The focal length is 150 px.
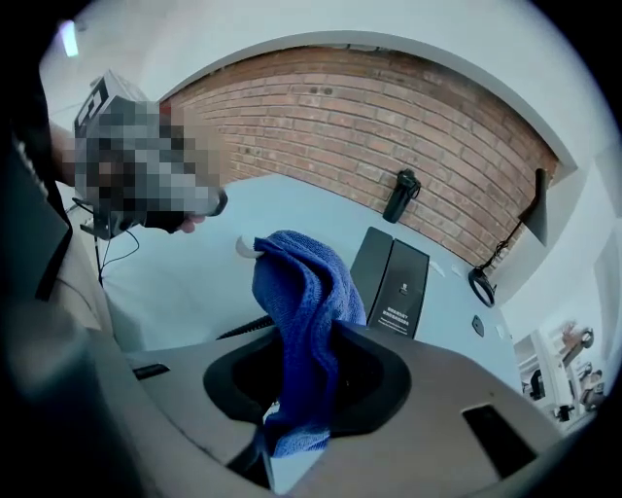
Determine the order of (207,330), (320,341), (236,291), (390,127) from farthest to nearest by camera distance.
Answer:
(390,127), (236,291), (207,330), (320,341)

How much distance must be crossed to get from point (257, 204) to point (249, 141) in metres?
0.663

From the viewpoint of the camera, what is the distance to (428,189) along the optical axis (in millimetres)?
475

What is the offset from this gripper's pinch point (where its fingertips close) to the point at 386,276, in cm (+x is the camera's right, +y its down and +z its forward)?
(10.9, -1.3, 7.9)

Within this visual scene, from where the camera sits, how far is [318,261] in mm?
101

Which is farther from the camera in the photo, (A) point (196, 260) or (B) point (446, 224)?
(B) point (446, 224)

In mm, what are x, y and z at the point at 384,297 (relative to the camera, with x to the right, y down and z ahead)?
(93, 64, 171)

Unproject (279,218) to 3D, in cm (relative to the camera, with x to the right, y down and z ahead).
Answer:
(-8.3, -7.4, 37.3)

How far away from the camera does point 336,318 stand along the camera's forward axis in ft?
0.296

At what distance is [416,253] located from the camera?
20.4 centimetres

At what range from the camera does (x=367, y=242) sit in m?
0.211

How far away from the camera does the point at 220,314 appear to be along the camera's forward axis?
0.158m

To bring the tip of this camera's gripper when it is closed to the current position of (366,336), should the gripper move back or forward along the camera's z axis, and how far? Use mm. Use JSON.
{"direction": "back", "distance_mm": 37}

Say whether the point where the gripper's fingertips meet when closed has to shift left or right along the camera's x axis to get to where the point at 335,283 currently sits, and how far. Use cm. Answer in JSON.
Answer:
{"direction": "right", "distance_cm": 2.3}

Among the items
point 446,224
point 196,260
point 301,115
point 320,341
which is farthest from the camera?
point 301,115

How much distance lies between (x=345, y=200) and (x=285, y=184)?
0.903 ft

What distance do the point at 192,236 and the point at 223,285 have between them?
0.145 m

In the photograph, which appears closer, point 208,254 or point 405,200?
point 208,254

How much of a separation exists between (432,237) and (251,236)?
0.709 metres

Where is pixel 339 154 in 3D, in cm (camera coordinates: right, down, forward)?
(12.6, -41.0, 58.1)

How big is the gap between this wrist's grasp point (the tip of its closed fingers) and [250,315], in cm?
10.0

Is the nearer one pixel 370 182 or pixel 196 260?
pixel 196 260

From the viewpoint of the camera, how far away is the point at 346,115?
19.11 inches

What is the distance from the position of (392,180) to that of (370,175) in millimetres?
92

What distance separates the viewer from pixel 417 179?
1.435 feet

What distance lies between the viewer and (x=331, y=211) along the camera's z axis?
48.7 cm

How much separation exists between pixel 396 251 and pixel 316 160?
61.3cm
